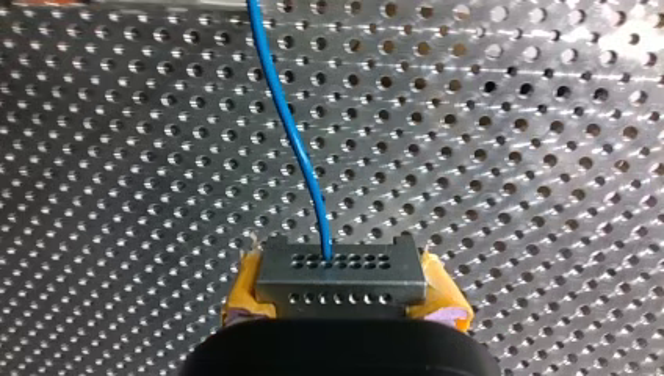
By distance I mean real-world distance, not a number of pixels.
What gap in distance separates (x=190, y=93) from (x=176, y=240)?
0.364 feet

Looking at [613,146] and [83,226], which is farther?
[83,226]

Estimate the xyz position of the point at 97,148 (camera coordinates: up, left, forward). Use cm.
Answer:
(3.8, 16.8, 33.8)

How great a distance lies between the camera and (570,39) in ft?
0.84

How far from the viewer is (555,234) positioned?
0.981ft

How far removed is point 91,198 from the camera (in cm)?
34.9

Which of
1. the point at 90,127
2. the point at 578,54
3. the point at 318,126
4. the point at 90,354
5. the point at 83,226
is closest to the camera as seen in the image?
the point at 578,54

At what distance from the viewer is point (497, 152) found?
286mm

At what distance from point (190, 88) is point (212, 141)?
3.6 centimetres

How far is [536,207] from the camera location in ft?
0.97

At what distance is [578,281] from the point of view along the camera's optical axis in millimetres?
307

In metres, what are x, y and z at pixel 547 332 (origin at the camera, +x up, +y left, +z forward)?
(-0.091, -0.148, 0.328)

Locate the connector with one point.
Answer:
(340,271)

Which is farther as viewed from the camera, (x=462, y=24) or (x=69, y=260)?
(x=69, y=260)

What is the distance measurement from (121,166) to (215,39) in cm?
11.7

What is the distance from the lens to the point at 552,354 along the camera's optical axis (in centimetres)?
33.1

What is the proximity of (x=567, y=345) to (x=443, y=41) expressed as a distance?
0.22m

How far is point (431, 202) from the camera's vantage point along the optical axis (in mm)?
305
